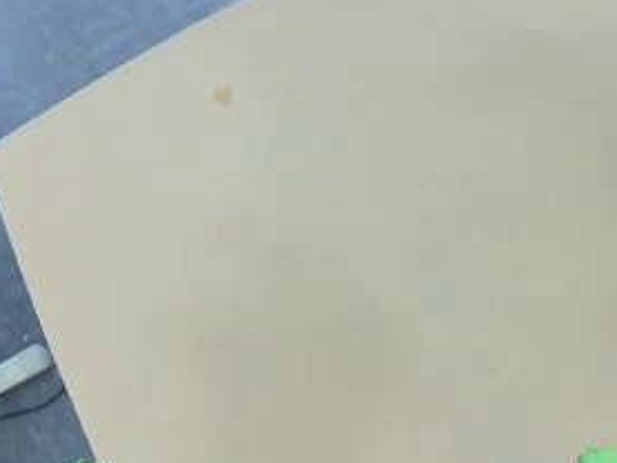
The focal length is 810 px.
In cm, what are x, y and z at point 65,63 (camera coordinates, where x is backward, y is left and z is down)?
(-201.3, 63.2, -43.8)

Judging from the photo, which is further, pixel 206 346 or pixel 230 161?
pixel 230 161

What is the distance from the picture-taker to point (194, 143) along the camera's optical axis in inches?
30.82

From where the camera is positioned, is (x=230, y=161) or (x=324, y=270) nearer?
(x=324, y=270)

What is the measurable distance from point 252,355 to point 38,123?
1.172ft

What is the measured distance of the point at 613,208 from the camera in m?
0.679

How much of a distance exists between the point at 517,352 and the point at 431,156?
0.646 ft

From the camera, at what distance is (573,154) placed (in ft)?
2.314

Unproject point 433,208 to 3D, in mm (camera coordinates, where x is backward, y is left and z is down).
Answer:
(-712, -110, -21)

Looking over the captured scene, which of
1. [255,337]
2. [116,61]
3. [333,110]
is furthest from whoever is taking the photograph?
[116,61]

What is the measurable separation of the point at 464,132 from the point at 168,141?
0.288m

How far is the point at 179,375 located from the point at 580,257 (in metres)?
0.364

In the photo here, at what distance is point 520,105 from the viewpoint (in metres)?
0.733

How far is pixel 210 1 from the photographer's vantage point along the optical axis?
1.991 metres

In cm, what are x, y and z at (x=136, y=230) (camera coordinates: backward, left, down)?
(-76.0, 16.4, -0.2)

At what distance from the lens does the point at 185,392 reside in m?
0.690

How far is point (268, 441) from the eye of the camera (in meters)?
0.661

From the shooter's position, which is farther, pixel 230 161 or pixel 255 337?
pixel 230 161

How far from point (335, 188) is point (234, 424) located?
0.755ft

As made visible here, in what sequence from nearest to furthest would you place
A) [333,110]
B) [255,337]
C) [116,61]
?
1. [255,337]
2. [333,110]
3. [116,61]

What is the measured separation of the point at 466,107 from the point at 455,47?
6.9 cm

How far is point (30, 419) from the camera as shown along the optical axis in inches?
66.47

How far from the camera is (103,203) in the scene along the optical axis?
778mm
